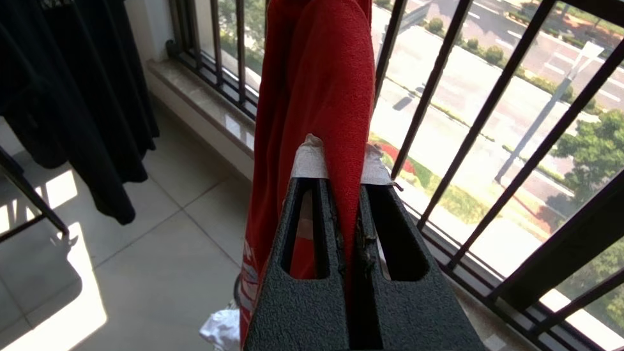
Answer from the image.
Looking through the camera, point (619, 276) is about 83.7 cm away.
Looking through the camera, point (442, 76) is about 90.2 cm away.
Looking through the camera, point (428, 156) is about 105.7 cm away.
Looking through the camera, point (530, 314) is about 107.7 cm away.
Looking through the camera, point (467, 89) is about 88.3 cm away.
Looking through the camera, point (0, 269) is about 138.4 cm away.
